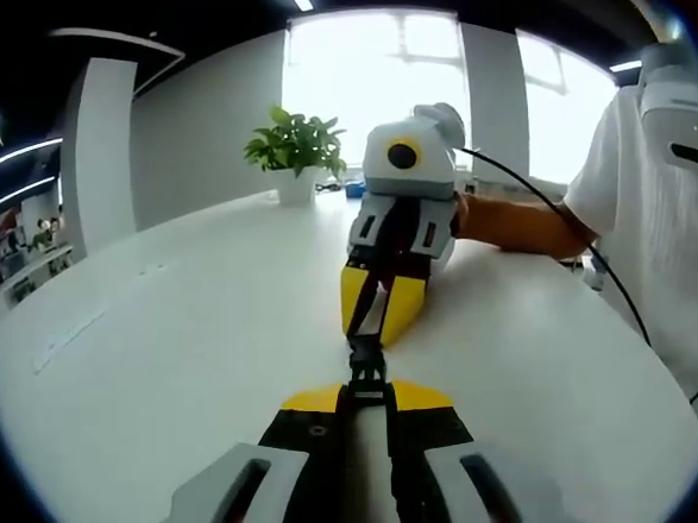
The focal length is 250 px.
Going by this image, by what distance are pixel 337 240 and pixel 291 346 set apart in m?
0.255

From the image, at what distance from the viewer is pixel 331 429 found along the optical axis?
70 millimetres

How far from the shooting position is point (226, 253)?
0.370 metres

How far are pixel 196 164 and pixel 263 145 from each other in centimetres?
196.5

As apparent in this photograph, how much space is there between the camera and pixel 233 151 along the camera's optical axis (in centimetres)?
208.2

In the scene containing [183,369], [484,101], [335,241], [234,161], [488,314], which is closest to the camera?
[183,369]

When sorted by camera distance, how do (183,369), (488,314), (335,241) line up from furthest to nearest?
(335,241) > (488,314) > (183,369)

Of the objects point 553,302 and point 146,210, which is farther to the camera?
point 146,210

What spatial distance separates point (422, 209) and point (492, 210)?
0.159 meters

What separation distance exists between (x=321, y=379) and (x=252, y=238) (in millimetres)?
370

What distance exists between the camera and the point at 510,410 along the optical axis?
9.7 cm

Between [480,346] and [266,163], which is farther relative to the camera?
[266,163]

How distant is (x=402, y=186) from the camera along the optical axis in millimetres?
186

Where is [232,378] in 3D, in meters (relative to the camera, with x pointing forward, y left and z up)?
(0.134, 0.074, -0.073)

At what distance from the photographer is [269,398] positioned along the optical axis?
0.122 m

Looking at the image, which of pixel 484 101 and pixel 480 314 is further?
pixel 484 101

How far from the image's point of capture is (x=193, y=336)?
6.78 inches

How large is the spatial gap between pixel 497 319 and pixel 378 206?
0.141 m

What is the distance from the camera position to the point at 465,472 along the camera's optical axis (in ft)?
0.140

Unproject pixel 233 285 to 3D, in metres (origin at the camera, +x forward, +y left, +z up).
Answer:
(0.260, 0.129, -0.026)

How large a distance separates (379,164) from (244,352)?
0.164 meters

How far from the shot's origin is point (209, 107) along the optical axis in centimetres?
191.3

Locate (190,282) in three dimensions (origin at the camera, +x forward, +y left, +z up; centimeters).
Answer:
(27.4, 20.0, -2.5)
